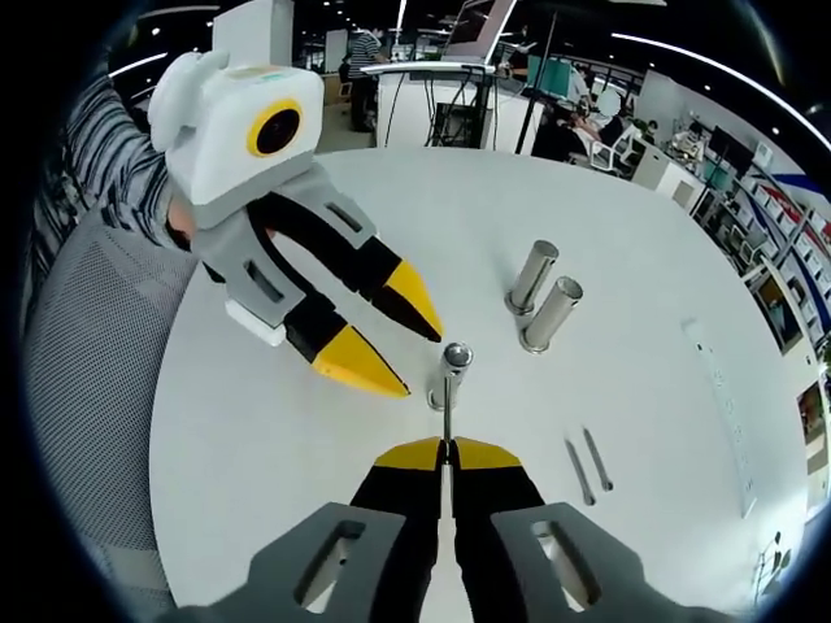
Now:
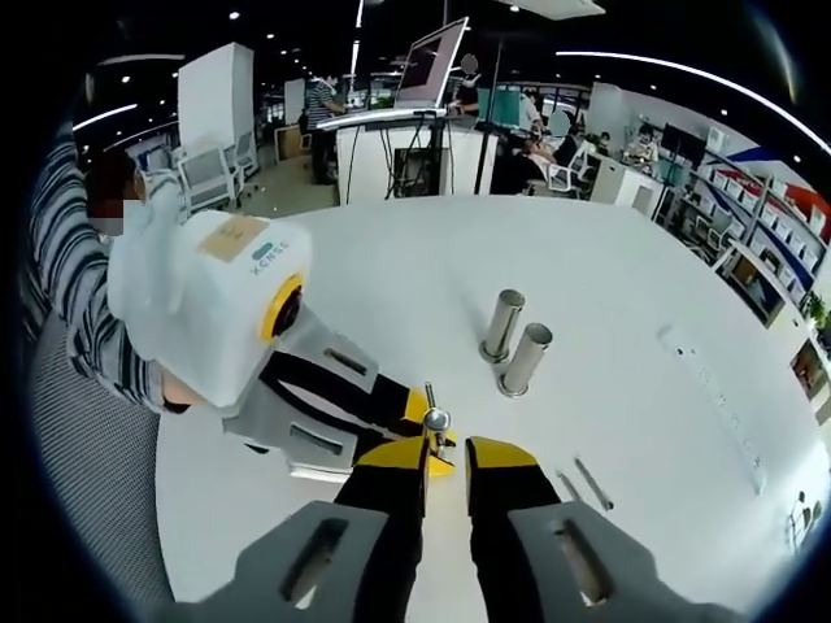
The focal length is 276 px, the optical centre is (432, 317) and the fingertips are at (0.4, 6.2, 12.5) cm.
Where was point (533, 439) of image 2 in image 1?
[545, 400]
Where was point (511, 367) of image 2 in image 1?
[534, 321]
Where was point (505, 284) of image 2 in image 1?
[540, 236]
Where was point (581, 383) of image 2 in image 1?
[600, 352]
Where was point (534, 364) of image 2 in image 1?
[559, 321]
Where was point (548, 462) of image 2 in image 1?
[557, 426]
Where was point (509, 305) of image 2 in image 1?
[543, 255]
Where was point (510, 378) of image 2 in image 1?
[532, 332]
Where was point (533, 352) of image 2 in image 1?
[559, 308]
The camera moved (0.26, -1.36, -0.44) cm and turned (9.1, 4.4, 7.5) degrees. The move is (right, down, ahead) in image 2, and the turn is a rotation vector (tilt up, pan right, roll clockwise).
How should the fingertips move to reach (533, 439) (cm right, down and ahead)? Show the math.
Same point in image 1: (545, 400)
Lens distortion: too large to triangulate
Estimated depth: about 18.0 cm
Right of the camera: about 7.4 cm
Down from the camera: about 9.0 cm
Offset = (right, down, depth) - fingertips = (7.4, 9.0, 18.0) - (0.4, 6.2, 12.5) = (7.0, 2.8, 5.5) cm
Between the fingers? no
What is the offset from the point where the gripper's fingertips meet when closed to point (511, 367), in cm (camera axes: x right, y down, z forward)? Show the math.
Same point in image 1: (534, 321)
Lens distortion: too large to triangulate
Estimated depth: about 19.5 cm
Right of the camera: about 5.8 cm
Down from the camera: about 3.6 cm
Offset = (right, down, depth) - fingertips = (5.8, 3.6, 19.5) - (0.4, 6.2, 12.5) = (5.4, -2.6, 7.0) cm
Between the fingers? no
